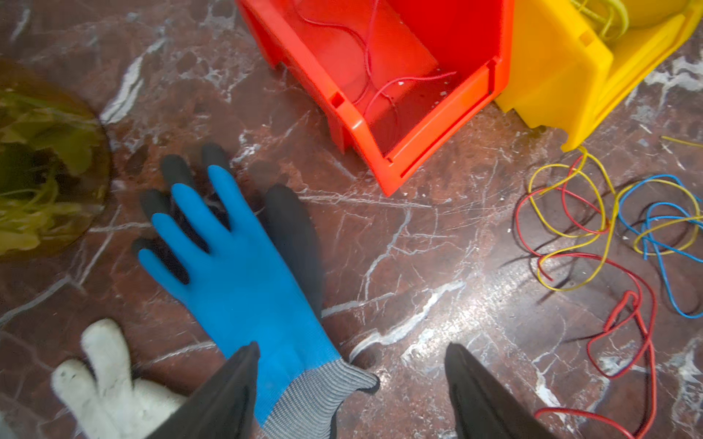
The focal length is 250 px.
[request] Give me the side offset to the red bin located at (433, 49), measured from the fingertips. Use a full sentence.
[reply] Centering the tool tip on the red bin located at (433, 49) calls for a sideways translation of 0.069m to the right.
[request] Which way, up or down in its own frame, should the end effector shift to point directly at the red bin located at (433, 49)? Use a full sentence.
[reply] For pointing at the red bin located at (433, 49), the required vertical shift in the tool frame is up.
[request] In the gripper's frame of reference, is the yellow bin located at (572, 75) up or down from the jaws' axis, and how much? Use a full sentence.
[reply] The up/down move of the end effector in its own frame that lines it up with the yellow bin located at (572, 75) is 0.093m up.
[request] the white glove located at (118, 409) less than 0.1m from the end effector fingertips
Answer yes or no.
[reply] No.
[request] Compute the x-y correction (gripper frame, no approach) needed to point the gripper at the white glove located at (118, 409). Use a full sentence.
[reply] The sideways and vertical offset from the gripper's axis to the white glove located at (118, 409) is 0.181m to the left and 0.123m down.
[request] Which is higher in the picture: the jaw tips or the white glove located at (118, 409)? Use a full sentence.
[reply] The jaw tips are higher in the picture.
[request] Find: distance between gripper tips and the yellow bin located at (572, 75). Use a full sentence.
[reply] Distance from the claw tips to the yellow bin located at (572, 75) is estimated at 0.193m.
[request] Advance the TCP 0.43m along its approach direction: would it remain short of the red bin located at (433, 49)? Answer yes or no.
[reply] No.
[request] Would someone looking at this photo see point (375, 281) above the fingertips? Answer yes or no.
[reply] Yes.
